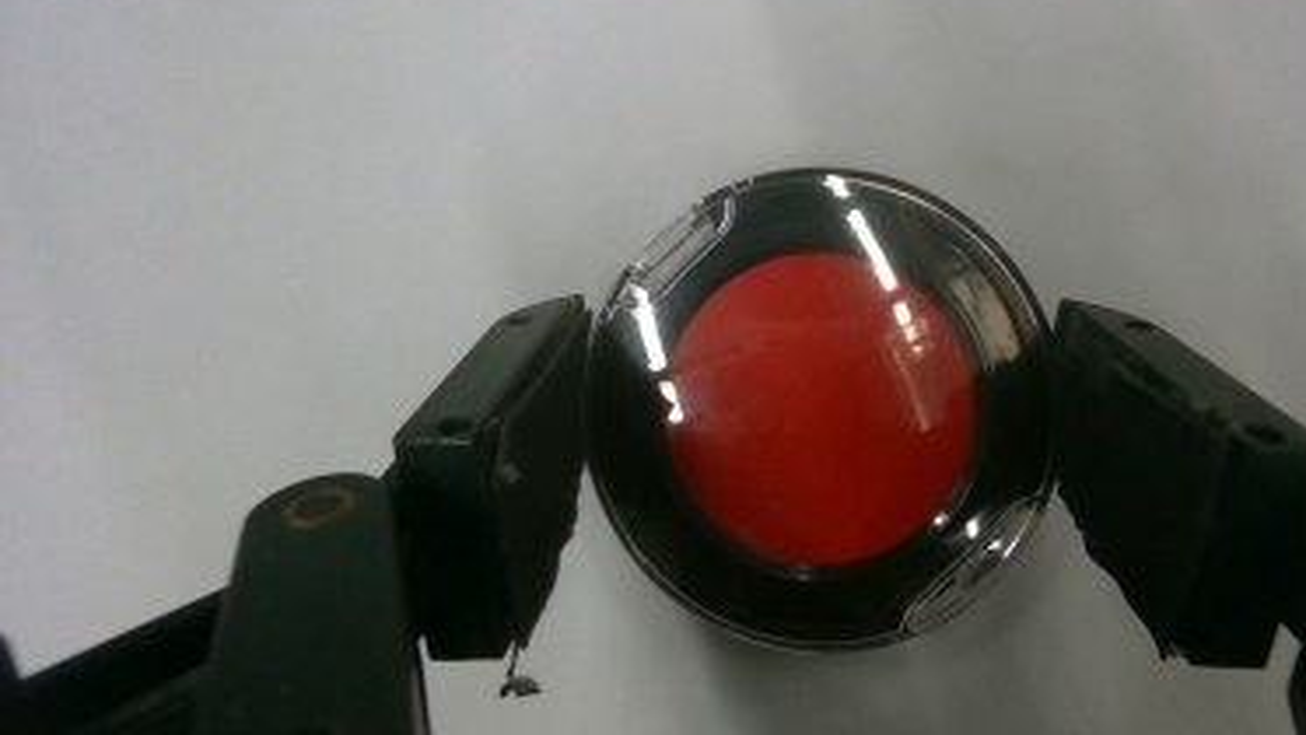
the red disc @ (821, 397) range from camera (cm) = 8.5
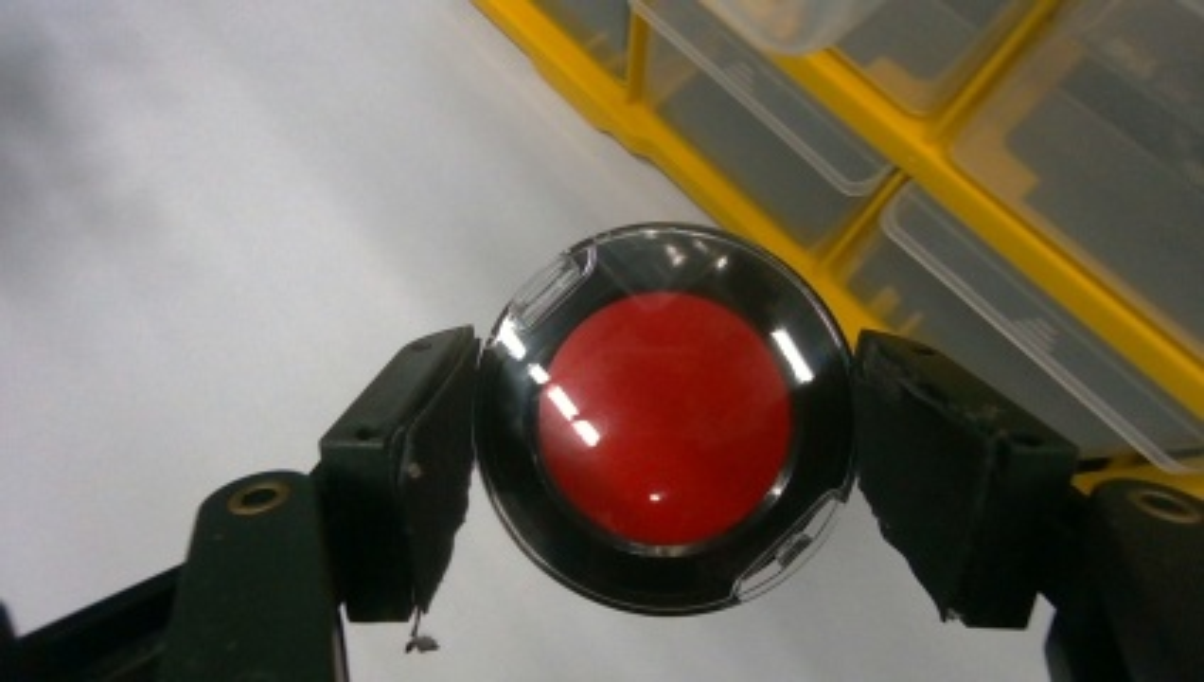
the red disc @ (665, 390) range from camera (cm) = 8.7
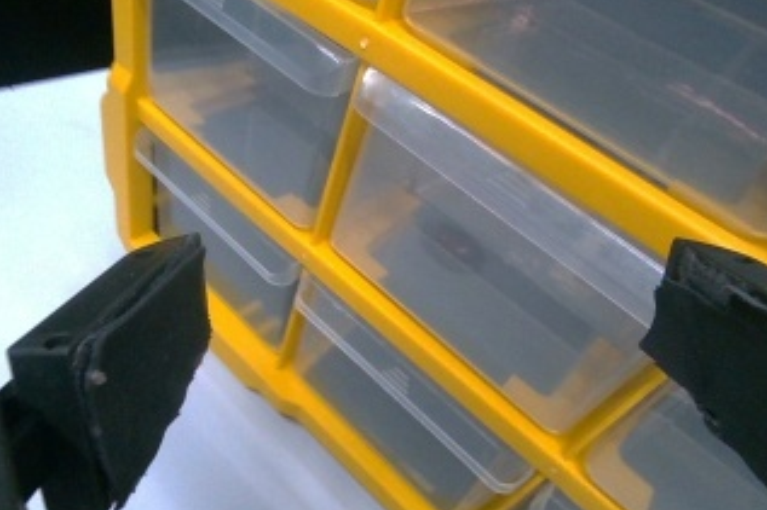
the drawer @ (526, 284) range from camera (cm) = 16.3
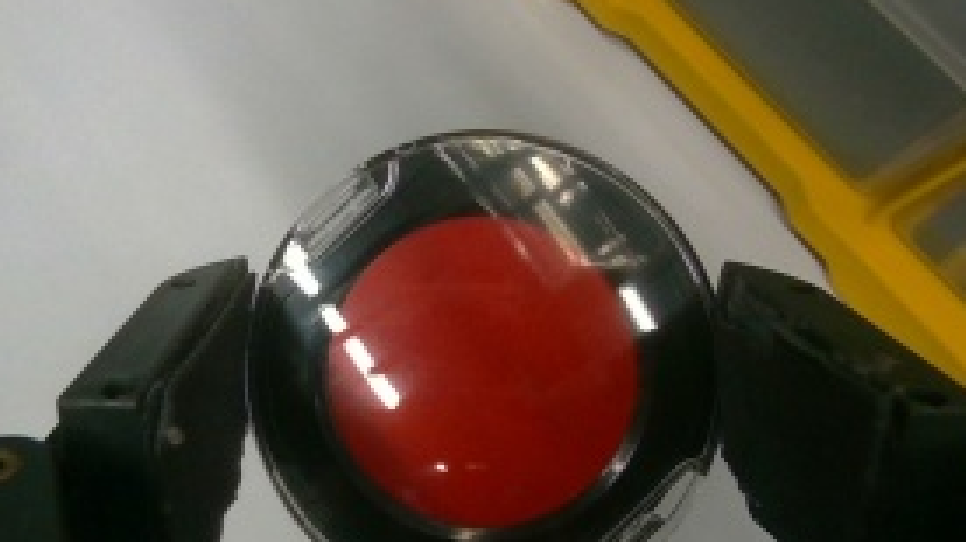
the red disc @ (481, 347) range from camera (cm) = 8.6
